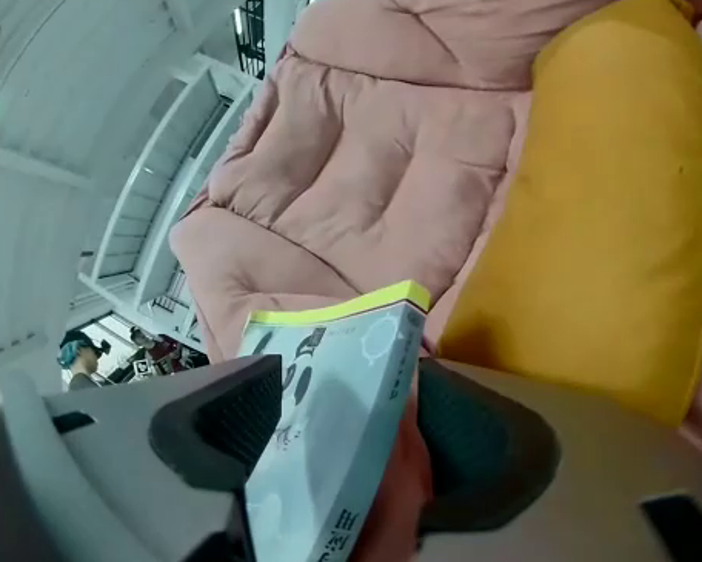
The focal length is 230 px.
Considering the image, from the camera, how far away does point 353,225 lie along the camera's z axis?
1.080 ft

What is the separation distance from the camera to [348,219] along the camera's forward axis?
0.330 m

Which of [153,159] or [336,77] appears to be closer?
[336,77]

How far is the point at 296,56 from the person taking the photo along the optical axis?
33.3 centimetres

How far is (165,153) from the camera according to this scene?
4.836 feet

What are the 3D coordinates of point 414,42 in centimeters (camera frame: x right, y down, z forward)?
(9.4, -33.6, 22.2)

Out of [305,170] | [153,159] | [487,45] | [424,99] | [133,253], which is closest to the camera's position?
[487,45]

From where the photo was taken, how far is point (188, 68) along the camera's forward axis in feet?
4.763

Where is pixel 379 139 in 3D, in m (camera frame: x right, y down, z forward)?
(0.044, -0.213, 0.310)

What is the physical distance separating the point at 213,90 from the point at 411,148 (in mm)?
2397

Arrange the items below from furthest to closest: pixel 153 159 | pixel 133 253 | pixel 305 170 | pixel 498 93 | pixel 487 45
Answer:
pixel 133 253
pixel 153 159
pixel 305 170
pixel 498 93
pixel 487 45

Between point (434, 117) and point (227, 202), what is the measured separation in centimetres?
37.5

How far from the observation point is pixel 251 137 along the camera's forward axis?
1.160ft

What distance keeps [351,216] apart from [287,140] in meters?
0.177

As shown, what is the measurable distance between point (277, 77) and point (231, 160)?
0.616ft

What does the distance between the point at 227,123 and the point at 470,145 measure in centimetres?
193.6

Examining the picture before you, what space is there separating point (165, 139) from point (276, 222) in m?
1.996

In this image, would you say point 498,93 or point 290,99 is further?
point 290,99

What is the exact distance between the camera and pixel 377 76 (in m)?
0.297

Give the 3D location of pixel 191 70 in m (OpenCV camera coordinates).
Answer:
(-1.628, -2.048, 1.466)

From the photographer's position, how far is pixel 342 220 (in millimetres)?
332

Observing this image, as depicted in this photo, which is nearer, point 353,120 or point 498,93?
point 498,93

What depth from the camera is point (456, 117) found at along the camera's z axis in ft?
0.845
